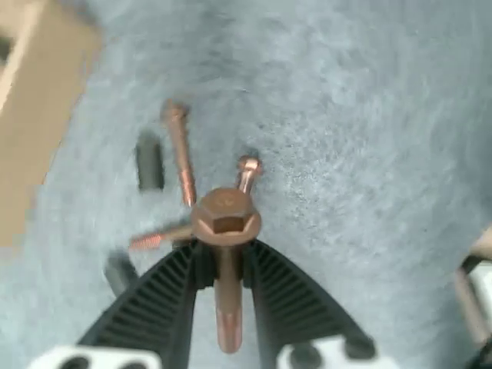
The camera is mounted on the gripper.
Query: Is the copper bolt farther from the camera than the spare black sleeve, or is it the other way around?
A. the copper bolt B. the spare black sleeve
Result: B
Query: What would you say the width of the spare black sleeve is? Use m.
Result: 0.018 m
